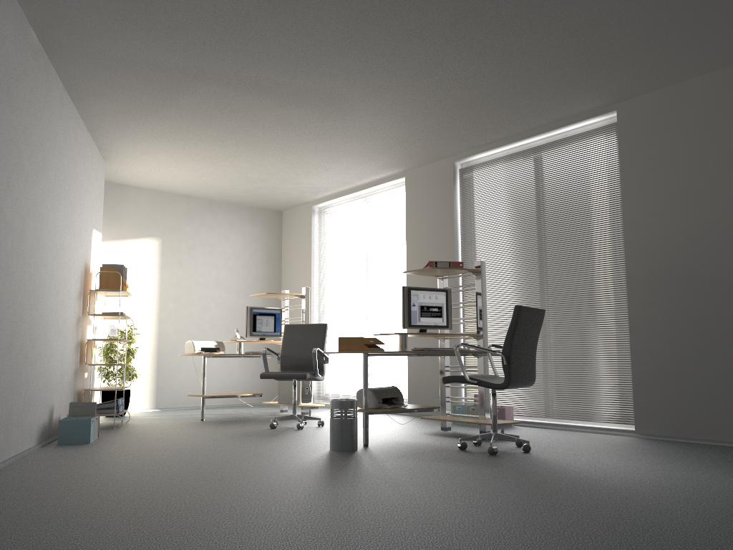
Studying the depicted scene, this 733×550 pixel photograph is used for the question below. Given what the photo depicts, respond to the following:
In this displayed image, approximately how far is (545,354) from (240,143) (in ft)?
12.7

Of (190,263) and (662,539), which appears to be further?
(190,263)

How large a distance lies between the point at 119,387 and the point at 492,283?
410 cm

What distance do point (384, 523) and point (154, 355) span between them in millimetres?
6562

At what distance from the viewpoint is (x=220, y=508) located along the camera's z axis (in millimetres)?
2891

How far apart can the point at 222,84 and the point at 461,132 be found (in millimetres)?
2513

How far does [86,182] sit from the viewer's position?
6.50 metres

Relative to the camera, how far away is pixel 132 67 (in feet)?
16.7

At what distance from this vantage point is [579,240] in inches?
240

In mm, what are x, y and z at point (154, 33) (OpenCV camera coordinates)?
(-1519, -1729, 4544)

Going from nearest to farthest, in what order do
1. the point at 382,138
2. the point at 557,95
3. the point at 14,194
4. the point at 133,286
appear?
the point at 14,194
the point at 557,95
the point at 382,138
the point at 133,286

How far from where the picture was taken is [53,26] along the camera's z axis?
4442 millimetres

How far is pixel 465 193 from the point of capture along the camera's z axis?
7251mm

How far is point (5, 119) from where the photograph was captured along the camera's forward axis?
3.96 metres

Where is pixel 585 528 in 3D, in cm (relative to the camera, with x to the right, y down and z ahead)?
(87, 101, 253)

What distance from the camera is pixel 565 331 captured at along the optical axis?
6127 mm

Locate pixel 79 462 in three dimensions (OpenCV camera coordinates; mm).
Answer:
(-1898, 1241, 4192)

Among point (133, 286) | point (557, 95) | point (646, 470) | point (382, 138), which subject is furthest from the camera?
point (133, 286)

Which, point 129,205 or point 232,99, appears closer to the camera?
point 232,99

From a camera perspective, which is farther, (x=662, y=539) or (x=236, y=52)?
(x=236, y=52)

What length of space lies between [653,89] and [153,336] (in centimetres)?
660

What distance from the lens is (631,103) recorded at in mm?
5722

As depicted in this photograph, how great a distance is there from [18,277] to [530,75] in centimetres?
419
